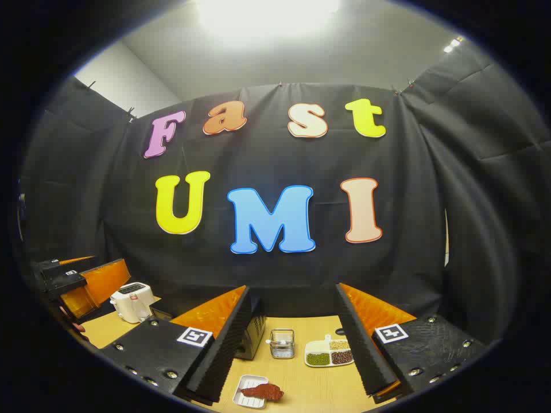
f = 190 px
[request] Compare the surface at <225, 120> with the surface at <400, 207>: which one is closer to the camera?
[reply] the surface at <400, 207>
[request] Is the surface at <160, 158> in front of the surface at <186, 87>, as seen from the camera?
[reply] yes
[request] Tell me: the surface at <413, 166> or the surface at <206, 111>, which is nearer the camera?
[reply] the surface at <413, 166>
